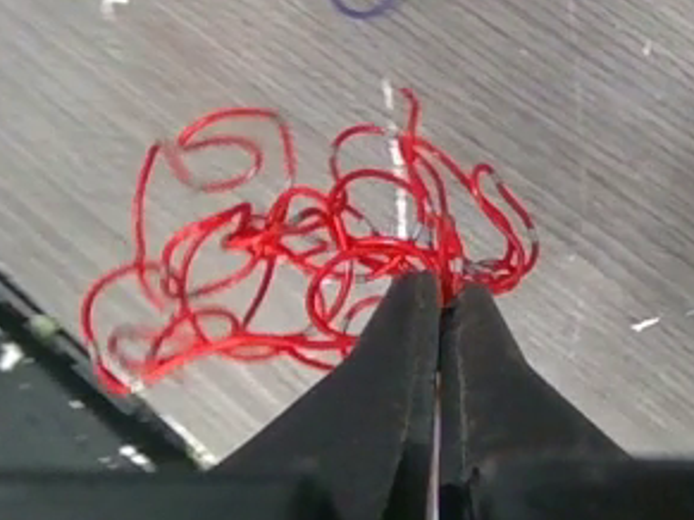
- Identify the one closer to the camera: the surface at (685, 67) or the surface at (98, 327).
= surface at (685, 67)
- Find the distance between the surface at (592, 27) and the surface at (79, 390). Give it in mm.
= 201
- Based on this photo, what's the distance between the surface at (409, 394) and the surface at (409, 146) (mm)?
= 194
- I need to know if the surface at (261, 118) is closer than 690 millimetres to the camera. Write 1 for yes and 0 for no.
= 1
